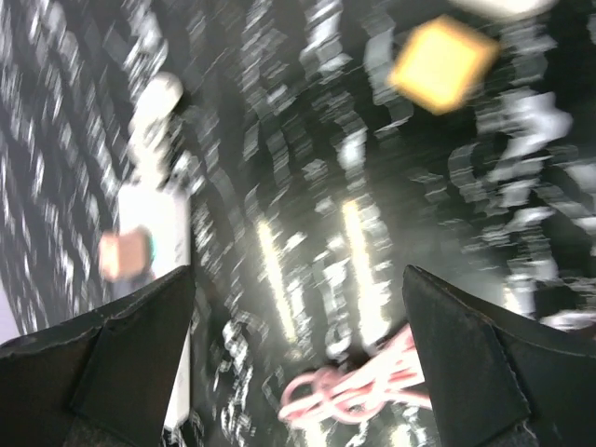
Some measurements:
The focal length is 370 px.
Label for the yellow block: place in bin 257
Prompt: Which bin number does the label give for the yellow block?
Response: The label says the yellow block goes in bin 257.

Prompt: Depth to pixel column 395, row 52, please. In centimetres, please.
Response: 26 cm

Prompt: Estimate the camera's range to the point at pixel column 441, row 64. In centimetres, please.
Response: 23 cm

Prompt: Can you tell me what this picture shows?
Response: A blurry close view of a dark surface with a black-and-white pattern, holding a pink cord-like bundle, a yellow block-like object and some pale items, with two dark gripper fingers at the bottom.

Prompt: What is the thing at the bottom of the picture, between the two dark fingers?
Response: A bundled pink cord or strap

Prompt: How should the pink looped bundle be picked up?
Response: Grip it gently around the middle of the bundle so its loops don't snag or come undone.

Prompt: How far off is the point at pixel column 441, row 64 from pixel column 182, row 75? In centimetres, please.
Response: 25 cm

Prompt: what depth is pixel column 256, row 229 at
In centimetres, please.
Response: 36 cm

